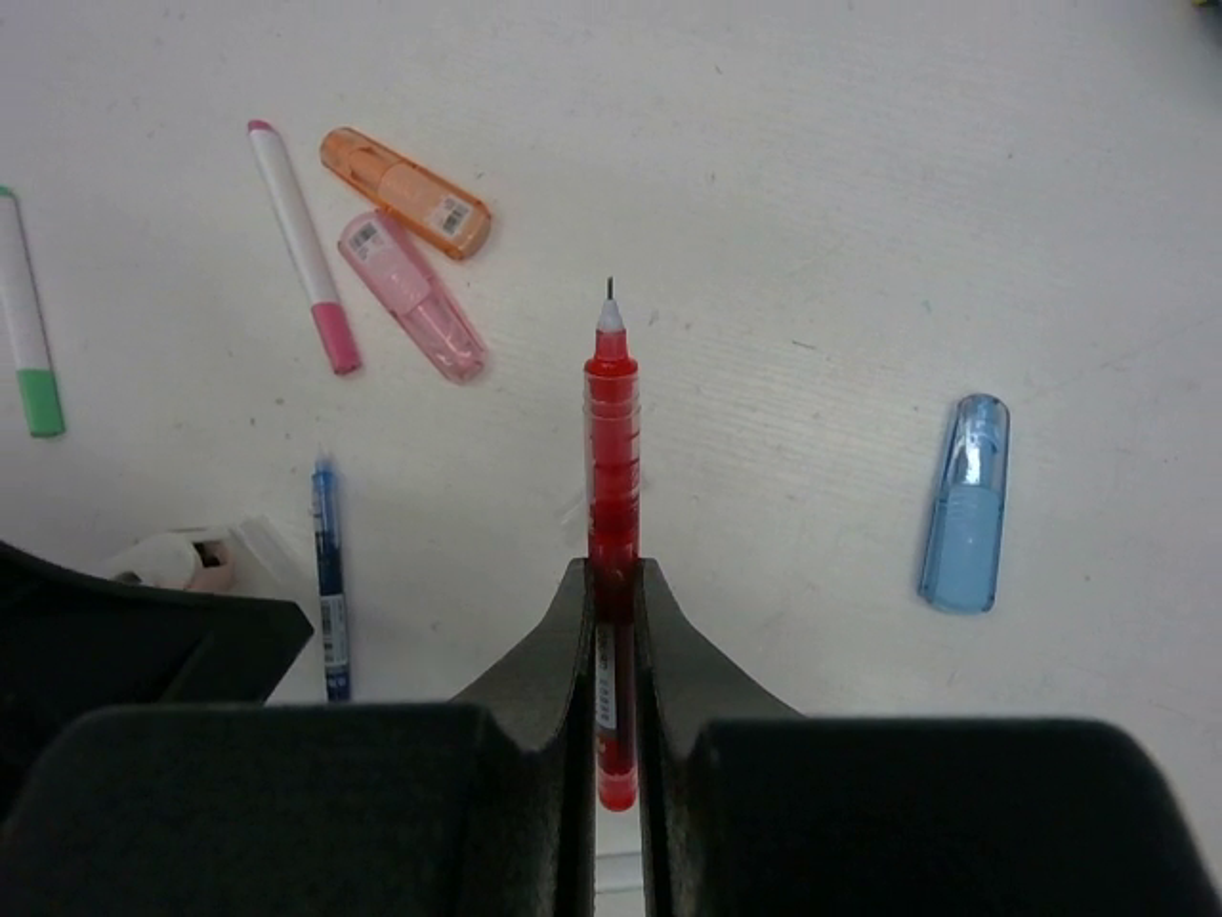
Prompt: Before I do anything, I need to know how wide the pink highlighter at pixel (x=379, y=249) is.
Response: 0.026 metres

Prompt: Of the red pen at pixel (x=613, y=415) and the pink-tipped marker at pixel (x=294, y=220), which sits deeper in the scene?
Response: the pink-tipped marker

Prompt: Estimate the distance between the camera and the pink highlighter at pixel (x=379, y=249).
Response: 0.318 metres

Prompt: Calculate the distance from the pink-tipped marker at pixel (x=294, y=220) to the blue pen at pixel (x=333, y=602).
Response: 0.169 metres

